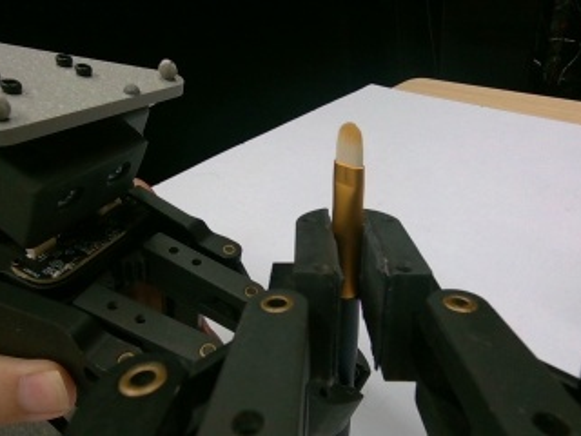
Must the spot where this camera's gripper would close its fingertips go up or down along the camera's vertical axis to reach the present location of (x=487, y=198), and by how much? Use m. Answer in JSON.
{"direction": "up", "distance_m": 0.023}

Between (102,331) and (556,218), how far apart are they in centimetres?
32.4

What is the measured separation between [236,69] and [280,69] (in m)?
0.185

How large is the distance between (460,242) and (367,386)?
141 mm

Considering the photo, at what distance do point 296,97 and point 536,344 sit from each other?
1378 mm

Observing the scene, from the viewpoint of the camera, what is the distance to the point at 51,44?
0.946 m

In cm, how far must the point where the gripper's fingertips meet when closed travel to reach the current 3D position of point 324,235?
2.3

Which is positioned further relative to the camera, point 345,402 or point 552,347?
point 552,347

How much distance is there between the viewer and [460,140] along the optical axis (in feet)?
1.409

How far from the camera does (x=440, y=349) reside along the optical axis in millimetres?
62

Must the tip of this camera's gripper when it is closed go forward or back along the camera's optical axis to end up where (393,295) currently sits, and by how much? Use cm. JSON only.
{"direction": "back", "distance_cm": 3.7}

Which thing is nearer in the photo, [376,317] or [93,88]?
[376,317]

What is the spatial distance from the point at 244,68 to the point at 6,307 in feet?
4.277

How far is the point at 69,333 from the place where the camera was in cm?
10.7

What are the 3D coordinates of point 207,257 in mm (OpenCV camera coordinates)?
(-31, 15, 153)

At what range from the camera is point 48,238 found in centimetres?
12.6

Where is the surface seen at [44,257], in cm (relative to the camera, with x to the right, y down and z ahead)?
(-7.5, 1.2, 12.4)

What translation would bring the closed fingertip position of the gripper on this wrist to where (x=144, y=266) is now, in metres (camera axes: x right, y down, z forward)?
(-0.068, 0.011, 0.037)

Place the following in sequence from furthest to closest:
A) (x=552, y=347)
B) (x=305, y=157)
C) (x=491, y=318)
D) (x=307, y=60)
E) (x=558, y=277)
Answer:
(x=307, y=60) > (x=305, y=157) > (x=558, y=277) > (x=552, y=347) > (x=491, y=318)

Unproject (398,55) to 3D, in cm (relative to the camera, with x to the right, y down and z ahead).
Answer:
(40.6, -60.9, 145.5)

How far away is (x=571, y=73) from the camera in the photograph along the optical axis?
1.726 meters

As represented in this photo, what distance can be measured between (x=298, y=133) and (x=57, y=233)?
43.9cm

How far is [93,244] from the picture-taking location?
0.133 metres

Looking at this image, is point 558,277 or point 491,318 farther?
point 558,277

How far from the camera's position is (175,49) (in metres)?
1.139

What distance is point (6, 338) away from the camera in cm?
12.0

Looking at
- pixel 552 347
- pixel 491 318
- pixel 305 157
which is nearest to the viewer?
pixel 491 318
